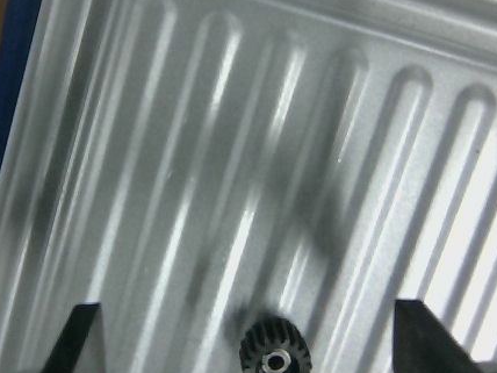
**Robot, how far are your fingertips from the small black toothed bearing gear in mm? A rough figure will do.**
roughly 16 millimetres

